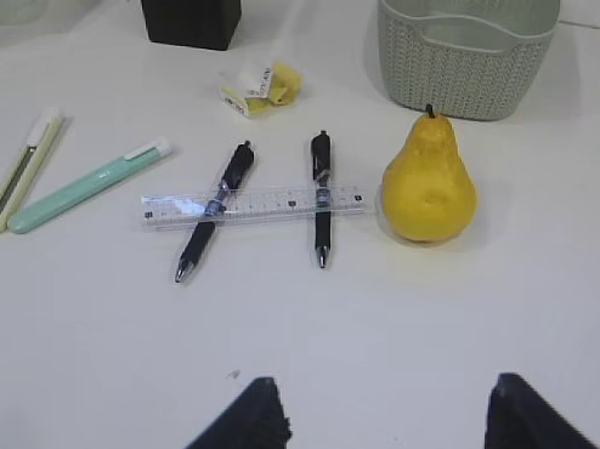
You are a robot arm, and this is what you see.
Q1. Shift the hand to face the basket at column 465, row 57: how much over and up or down?
(1) right by 3 inches / down by 1 inch (2) right by 3 inches / up by 1 inch (3) left by 3 inches / down by 1 inch (4) left by 3 inches / up by 1 inch
A1. 2

Q2. Determine the axial distance between the fingertips and the basket.
(1) 16 inches (2) 6 inches (3) 10 inches (4) 4 inches
A2. 1

Q3. How far is it, along the gripper's heading, from the fingertips to the ruler?
(1) 106 inches (2) 26 inches (3) 13 inches (4) 52 inches
A3. 3

Q4. Are the gripper and the pear aligned to within 1 inch?
(1) Yes (2) No
A4. 2

Q5. Where is the ruler left-right relative to the gripper fingers, and how far?
(1) right by 3 inches (2) left by 3 inches
A5. 2

Q6. how far in front of the tool tip is the pear, along the approach
(1) 11 inches (2) 6 inches
A6. 1

